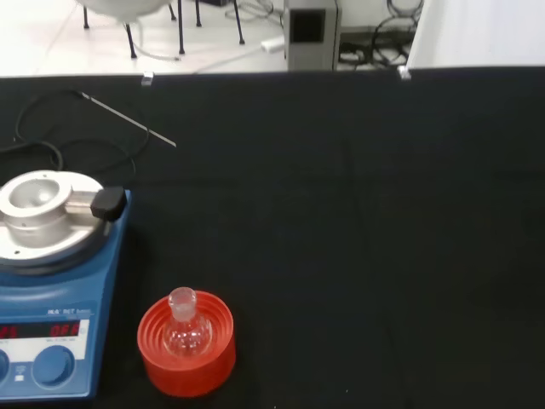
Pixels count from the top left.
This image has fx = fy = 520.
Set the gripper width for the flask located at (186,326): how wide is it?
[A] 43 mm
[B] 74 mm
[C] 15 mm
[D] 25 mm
A
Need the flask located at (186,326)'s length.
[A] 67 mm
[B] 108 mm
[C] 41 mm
A
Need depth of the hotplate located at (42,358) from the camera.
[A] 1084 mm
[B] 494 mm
B
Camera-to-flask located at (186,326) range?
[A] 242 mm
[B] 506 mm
B
